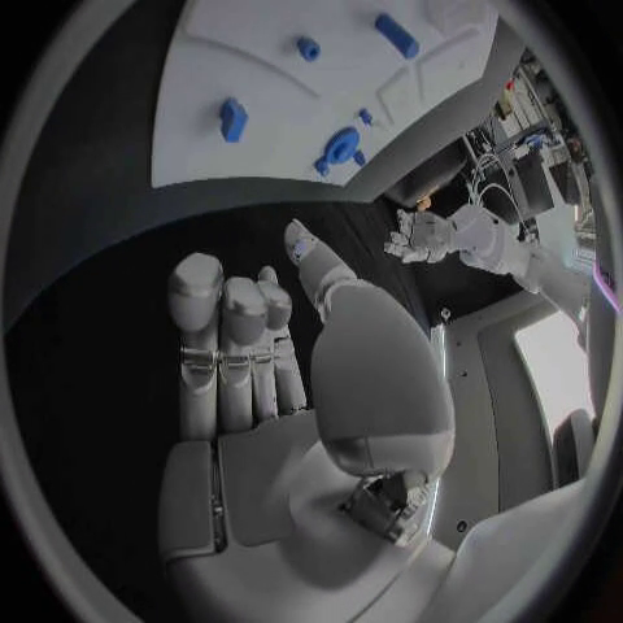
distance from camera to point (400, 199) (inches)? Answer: 44.8 in.
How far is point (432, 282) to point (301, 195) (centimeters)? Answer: 281.1 cm.
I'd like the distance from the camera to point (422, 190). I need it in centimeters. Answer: 106.1 cm.
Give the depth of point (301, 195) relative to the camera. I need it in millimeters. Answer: 340 mm.
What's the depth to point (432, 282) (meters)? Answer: 2.319 m.
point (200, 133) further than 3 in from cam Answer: Yes.
